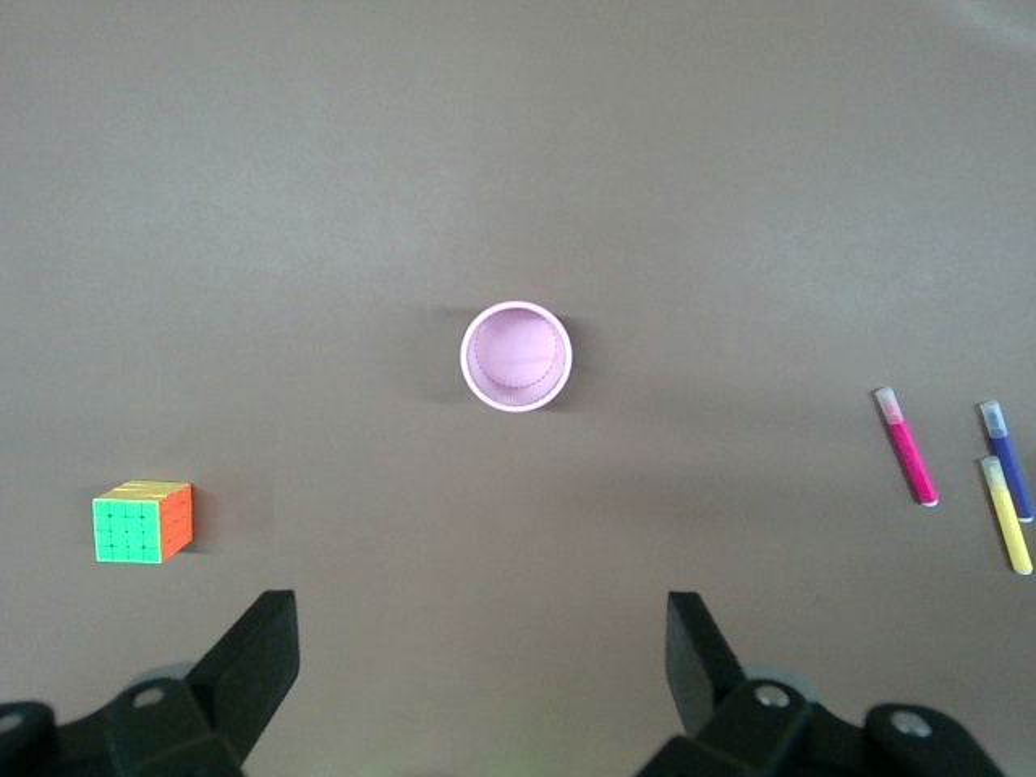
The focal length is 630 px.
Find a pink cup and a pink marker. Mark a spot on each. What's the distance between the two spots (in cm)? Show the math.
Pink cup: at (515, 347), depth ≈ 60.0 cm
Pink marker: at (904, 441), depth ≈ 62.0 cm
Gap across the image ≈ 39.7 cm
Depth gap = 62.0 - 60.0 = 2.0 cm
Total distance = √(gap across the image² + depth gap²) = √(39.7² + 2.0²) = 39.8 cm
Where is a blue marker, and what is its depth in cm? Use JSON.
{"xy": [991, 408], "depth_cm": 61.6}
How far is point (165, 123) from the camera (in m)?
0.567
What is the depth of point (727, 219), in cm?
59.0
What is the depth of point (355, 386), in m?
0.608
